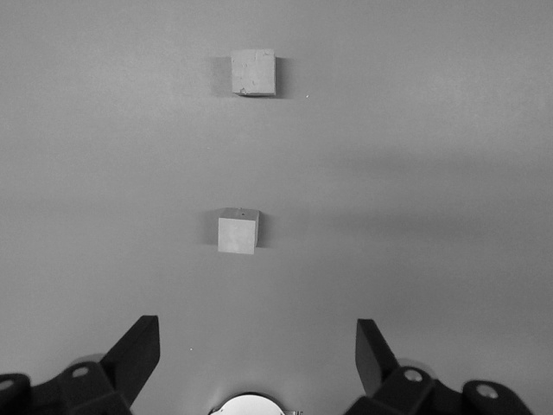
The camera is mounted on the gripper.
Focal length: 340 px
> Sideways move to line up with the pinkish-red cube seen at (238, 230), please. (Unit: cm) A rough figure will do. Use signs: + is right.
-6
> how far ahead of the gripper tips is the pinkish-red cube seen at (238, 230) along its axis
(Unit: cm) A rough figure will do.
38
